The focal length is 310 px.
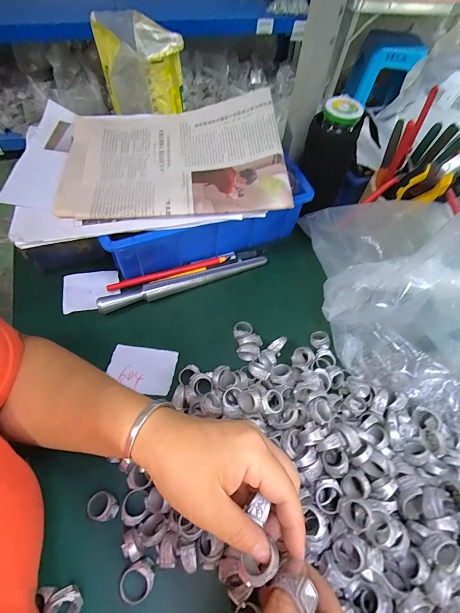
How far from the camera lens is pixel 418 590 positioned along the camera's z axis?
0.781 ft

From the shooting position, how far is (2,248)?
1522 millimetres

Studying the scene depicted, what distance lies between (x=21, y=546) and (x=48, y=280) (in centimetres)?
33.7

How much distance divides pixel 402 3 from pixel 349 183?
150.3cm

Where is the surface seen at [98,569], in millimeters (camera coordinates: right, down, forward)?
(-115, 230, 273)

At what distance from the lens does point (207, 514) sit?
0.19 meters

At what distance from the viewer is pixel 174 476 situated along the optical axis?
19.9cm

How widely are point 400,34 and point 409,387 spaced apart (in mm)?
2230

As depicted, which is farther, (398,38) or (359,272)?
(398,38)

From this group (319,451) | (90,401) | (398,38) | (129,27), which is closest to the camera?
(90,401)

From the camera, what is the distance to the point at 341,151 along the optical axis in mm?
433

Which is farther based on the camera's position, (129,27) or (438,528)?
(129,27)

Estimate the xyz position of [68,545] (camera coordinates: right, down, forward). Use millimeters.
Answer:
(-146, 216, 282)

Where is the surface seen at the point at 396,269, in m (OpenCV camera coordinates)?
(0.164, -0.036, 0.307)

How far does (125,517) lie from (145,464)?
11.8 cm

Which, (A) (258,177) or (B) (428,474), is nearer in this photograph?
(B) (428,474)

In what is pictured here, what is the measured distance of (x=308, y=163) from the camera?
47.7 cm

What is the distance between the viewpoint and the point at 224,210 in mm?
377

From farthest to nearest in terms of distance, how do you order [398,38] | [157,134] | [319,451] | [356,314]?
[398,38]
[157,134]
[356,314]
[319,451]

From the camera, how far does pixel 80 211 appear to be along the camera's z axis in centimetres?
37.0

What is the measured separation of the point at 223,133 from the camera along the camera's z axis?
1.412 ft

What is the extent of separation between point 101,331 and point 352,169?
1.389 ft

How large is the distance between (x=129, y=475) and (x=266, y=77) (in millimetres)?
1994
